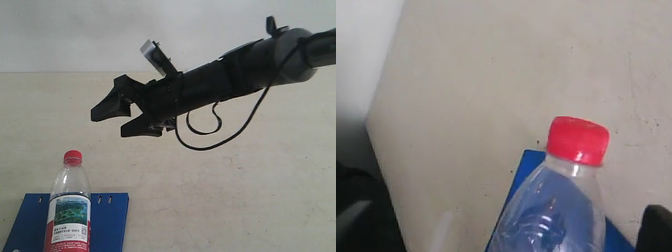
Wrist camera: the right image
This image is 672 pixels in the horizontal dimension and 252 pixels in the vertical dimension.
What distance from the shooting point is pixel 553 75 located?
14.17 inches

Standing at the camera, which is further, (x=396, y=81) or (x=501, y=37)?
(x=396, y=81)

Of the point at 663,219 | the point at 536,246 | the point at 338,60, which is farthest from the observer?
the point at 338,60

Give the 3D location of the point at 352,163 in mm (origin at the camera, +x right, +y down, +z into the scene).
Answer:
(-303, 74, 872)

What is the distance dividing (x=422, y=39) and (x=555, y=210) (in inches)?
19.12

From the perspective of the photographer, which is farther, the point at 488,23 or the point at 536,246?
the point at 488,23

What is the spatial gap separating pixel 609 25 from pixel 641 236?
0.224 metres

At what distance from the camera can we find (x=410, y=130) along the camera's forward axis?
0.626 metres

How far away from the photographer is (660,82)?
266 mm

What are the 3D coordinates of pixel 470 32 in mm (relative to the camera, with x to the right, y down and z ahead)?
(-40, -113, 515)

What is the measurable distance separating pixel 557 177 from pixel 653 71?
100 mm

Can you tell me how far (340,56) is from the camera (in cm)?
75.7

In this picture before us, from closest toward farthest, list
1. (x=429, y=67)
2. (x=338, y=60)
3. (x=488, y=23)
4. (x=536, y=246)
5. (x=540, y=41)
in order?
(x=536, y=246) → (x=540, y=41) → (x=488, y=23) → (x=429, y=67) → (x=338, y=60)

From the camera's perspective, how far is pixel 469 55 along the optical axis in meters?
0.506

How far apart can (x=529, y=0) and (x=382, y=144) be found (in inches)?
16.45

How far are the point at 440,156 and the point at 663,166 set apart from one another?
32.0 cm

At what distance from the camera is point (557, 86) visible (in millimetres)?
353

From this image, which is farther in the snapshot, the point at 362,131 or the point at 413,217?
the point at 362,131

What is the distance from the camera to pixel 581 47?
0.336 metres

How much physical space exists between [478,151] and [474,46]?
13.1cm

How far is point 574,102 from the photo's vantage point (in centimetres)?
33.1

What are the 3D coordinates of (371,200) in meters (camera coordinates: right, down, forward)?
(-0.187, 0.105, 0.616)

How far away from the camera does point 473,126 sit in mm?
466
